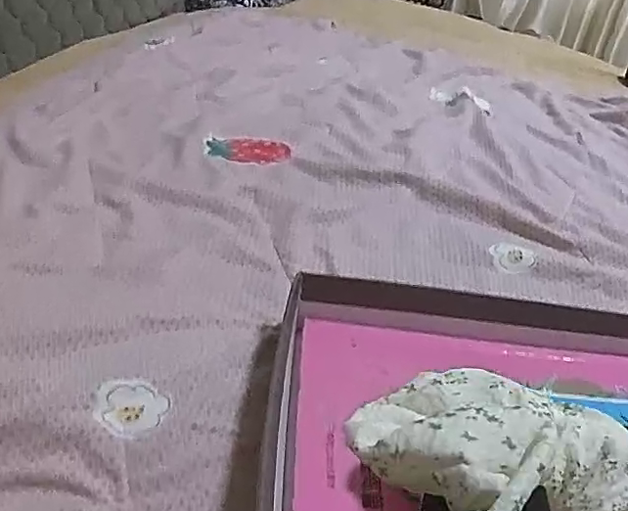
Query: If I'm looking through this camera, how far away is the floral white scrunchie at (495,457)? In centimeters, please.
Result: roughly 10.3 cm
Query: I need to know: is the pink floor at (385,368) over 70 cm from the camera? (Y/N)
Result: N
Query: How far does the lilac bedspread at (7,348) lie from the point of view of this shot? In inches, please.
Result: roughly 10.9 in
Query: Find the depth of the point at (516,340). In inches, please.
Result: roughly 13.7 in
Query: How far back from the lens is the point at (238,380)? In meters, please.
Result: roughly 0.294 m
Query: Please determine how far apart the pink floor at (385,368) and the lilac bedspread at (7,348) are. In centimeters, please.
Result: roughly 20.2 cm
